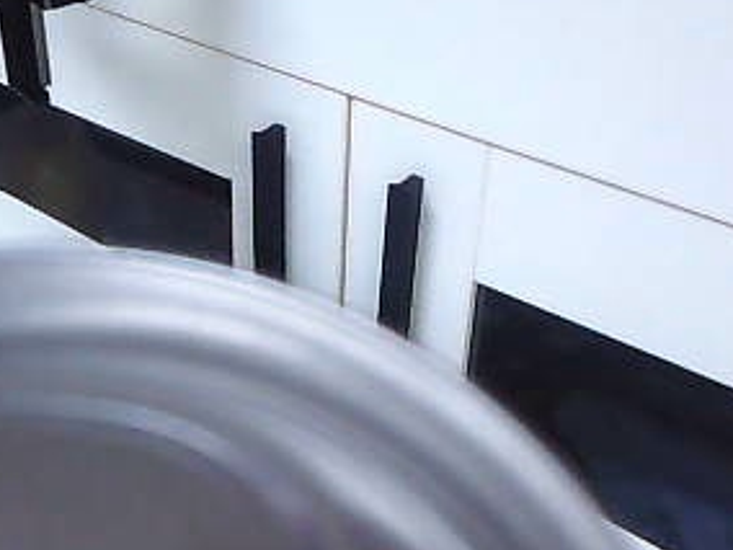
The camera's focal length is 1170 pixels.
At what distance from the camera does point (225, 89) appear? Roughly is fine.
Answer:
roughly 56 cm
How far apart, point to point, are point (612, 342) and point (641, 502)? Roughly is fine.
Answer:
roughly 8 cm
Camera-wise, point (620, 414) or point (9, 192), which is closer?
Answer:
point (620, 414)
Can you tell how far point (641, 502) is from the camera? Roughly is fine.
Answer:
roughly 54 cm
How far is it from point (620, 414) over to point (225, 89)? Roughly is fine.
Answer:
roughly 24 cm
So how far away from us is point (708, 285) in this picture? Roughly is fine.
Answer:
roughly 46 cm
